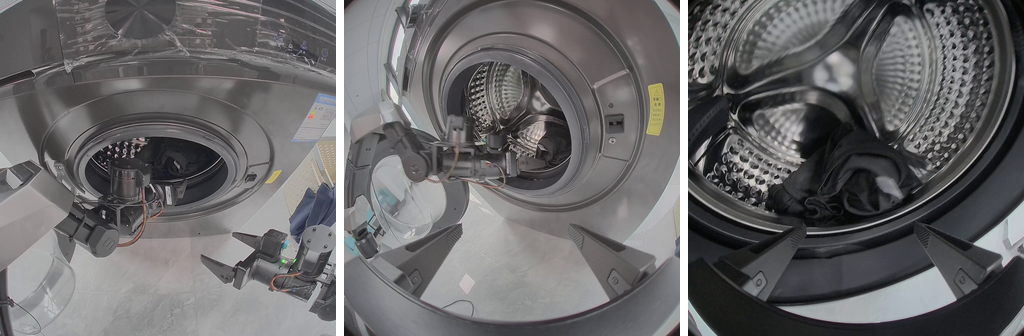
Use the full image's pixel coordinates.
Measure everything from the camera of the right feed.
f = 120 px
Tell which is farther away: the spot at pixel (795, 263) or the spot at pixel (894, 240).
The spot at pixel (894, 240).
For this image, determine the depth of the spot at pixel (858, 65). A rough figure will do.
About 7 in.
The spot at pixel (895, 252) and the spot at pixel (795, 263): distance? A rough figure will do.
My estimate is 4 in.
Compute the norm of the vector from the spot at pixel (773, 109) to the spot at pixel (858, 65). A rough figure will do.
Somewhere around 8 in.
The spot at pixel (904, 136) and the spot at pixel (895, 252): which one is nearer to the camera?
Pretty sure it's the spot at pixel (895, 252).
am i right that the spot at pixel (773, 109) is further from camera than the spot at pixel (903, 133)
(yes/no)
no
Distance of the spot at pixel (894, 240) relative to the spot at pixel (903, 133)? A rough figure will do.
About 12 in apart.
